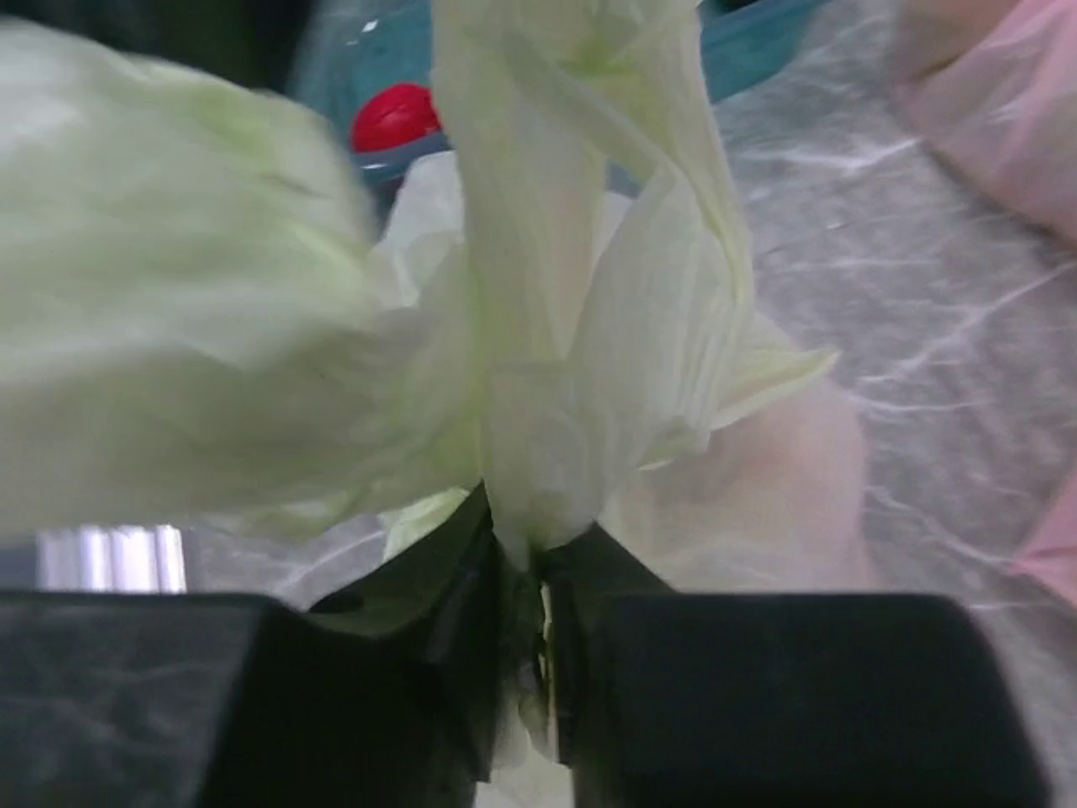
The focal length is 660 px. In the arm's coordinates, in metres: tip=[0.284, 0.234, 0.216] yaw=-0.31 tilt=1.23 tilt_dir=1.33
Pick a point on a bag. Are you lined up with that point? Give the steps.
Bag: pixel (985, 68)
Spot straight below the gripper: (613, 572)
Offset right in the picture ≈ 0.202 m
Offset up in the picture ≈ 0.242 m
Picture right, in the arm's axes = (cos(yaw), sin(yaw)) = (cos(-0.31), sin(-0.31)) = (0.952, -0.305)
Picture up, in the arm's axes = (-sin(yaw), cos(yaw)) = (0.305, 0.952)
Move = offset right · picture right + offset up · picture up = 0.202 · (0.952, -0.305) + 0.242 · (0.305, 0.952) = (0.266, 0.169) m
Target = tip + move = (0.284, 0.234) + (0.266, 0.169) = (0.550, 0.403) m
Length of the move = √(0.266² + 0.169²) = 0.315 m
Lined up (within 0.02 m)? 0.315 ≥ 0.02, so no
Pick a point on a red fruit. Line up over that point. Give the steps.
Red fruit: pixel (397, 116)
Spot straight below the gripper: (613, 572)
Offset right in the picture ≈ -0.112 m
Offset up in the picture ≈ 0.250 m
Picture right, in the arm's axes = (cos(yaw), sin(yaw)) = (cos(-0.31), sin(-0.31)) = (0.952, -0.305)
Picture up, in the arm's axes = (-sin(yaw), cos(yaw)) = (0.305, 0.952)
Move = offset right · picture right + offset up · picture up = -0.112 · (0.952, -0.305) + 0.250 · (0.305, 0.952) = (-0.030, 0.272) m
Target = tip + move = (0.284, 0.234) + (-0.030, 0.272) = (0.254, 0.506) m
Length of the move = √((-0.030)² + 0.272²) = 0.274 m
Lined up to begin with (within 0.02 m)? 0.274 ≥ 0.02, so no
